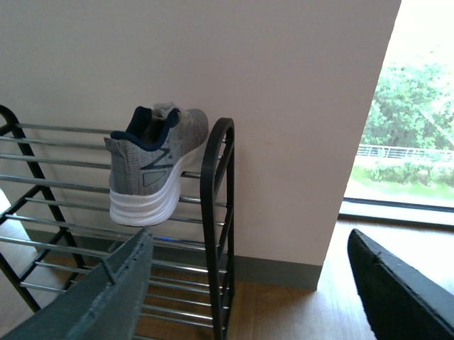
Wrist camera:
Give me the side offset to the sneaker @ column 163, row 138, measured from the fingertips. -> left 8.5 centimetres
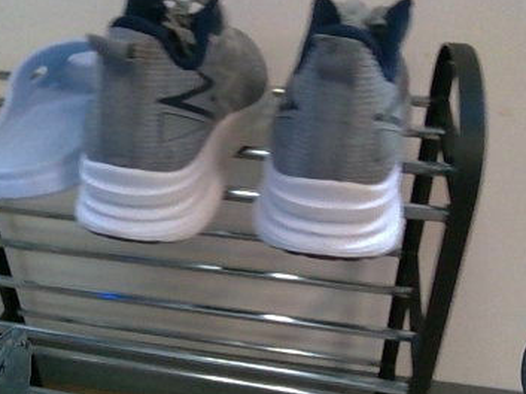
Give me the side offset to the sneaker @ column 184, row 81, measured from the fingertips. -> left 3.3 centimetres
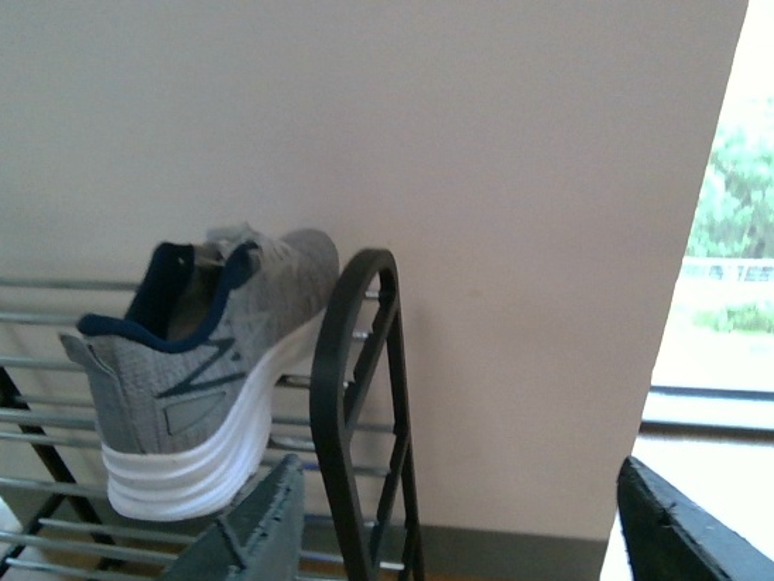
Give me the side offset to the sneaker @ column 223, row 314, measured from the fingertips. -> left 10.8 centimetres
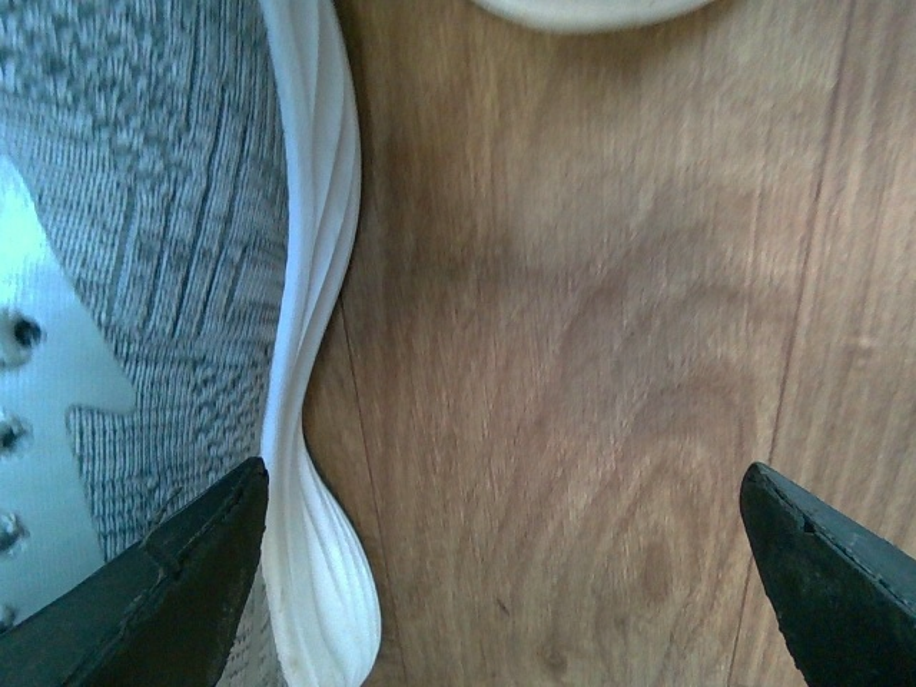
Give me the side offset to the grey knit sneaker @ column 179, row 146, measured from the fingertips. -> left 5.0 centimetres
